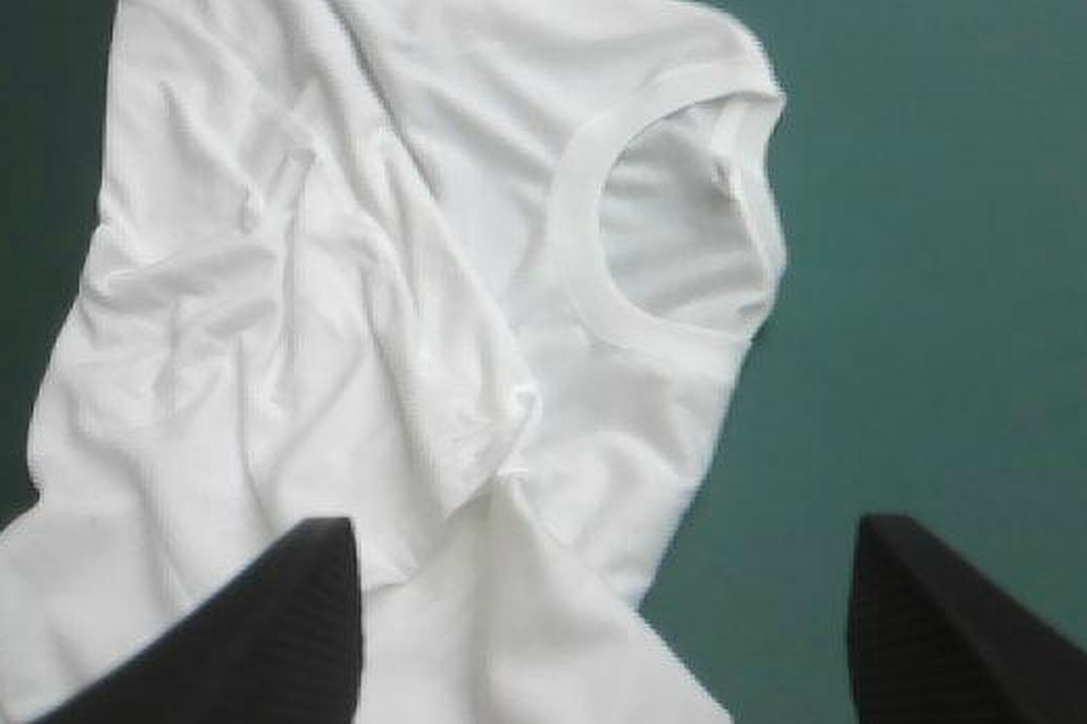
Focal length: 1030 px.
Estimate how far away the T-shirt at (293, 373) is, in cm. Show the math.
Real size ≈ 28.3 cm
Edge pixels: (65, 323), (707, 464)
Size in the image = √((707 − 65)² + (464 − 323)²) = 657 px
Depth = focal length × real size / size in the image = 1030 × 28.3 / 657 = 44.4 cm
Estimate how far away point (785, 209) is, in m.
0.477
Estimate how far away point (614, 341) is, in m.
0.442
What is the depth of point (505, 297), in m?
0.458
